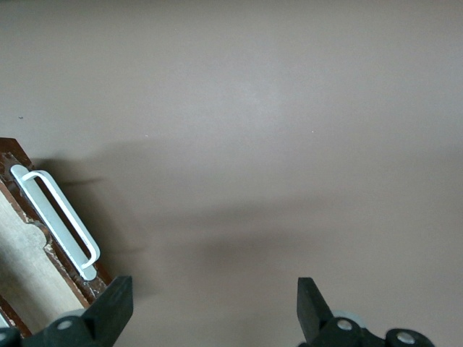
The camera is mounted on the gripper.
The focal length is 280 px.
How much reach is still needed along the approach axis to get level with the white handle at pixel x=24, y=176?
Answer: About 27.1 centimetres.
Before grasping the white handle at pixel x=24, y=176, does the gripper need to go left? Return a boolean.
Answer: True
